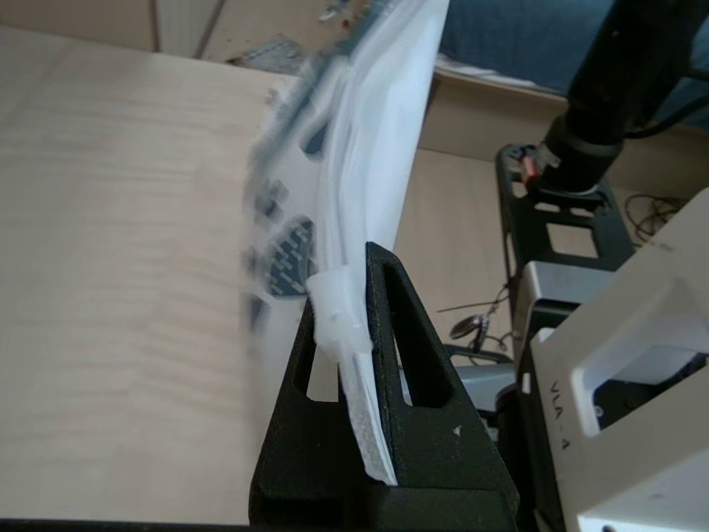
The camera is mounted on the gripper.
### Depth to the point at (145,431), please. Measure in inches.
The camera is 8.3 in from the point at (145,431).

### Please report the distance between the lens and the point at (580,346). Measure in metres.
It's 0.431 m away.

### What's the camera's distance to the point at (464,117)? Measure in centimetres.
The point at (464,117) sits about 148.1 cm away.

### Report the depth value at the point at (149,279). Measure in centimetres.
About 26.1 cm from the camera.

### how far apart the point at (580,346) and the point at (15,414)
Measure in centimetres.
Best guess: 41.6 cm.

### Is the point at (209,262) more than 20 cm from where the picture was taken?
Yep.

